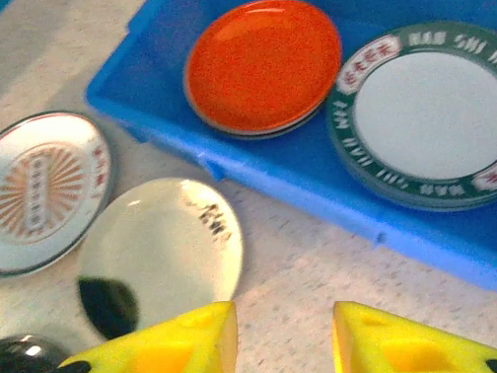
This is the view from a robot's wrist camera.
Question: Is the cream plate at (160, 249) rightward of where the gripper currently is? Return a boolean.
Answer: false

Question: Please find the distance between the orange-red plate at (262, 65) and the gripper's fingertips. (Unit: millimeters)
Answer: Estimated at 329 mm.

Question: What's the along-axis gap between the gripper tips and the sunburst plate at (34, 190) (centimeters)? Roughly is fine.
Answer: Approx. 28 cm.

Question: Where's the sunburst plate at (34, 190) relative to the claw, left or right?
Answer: My answer: left.

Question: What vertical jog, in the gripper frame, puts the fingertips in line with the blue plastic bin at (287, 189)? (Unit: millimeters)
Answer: Go 47 mm down.

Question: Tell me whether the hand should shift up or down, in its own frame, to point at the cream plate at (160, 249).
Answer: You'd move down.

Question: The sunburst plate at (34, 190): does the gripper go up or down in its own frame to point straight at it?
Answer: Go down.

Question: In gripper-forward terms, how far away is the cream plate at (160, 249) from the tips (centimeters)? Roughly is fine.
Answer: 22 cm more.

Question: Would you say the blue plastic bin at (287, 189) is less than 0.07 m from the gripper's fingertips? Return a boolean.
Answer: false

